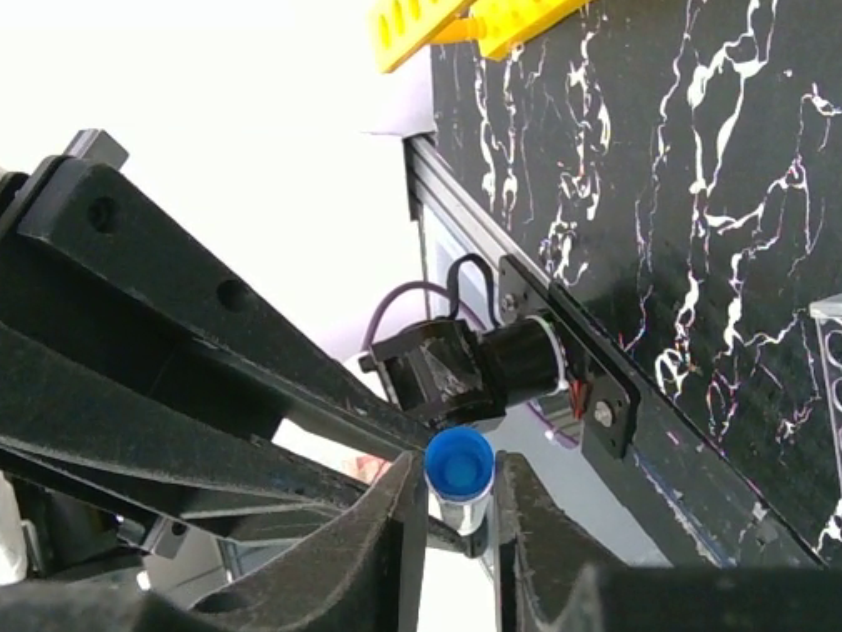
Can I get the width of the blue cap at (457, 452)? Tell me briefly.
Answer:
1.3 cm, roughly.
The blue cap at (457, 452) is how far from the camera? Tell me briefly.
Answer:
Estimated at 13.5 cm.
